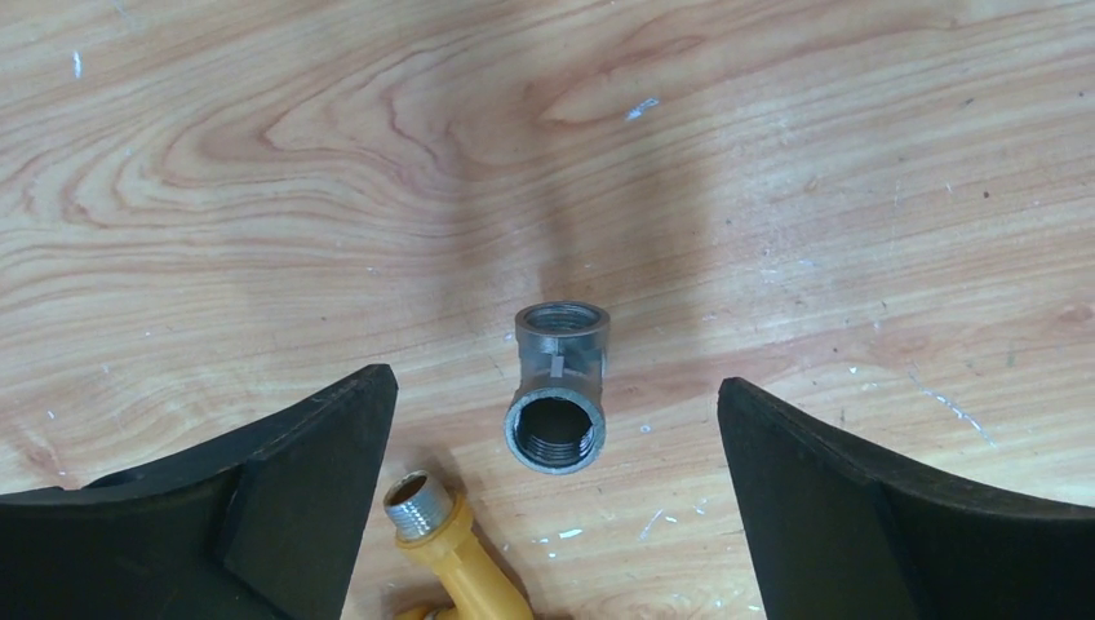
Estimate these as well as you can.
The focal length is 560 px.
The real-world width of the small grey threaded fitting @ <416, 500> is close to 19 mm.
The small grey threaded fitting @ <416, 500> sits 185 mm from the camera.
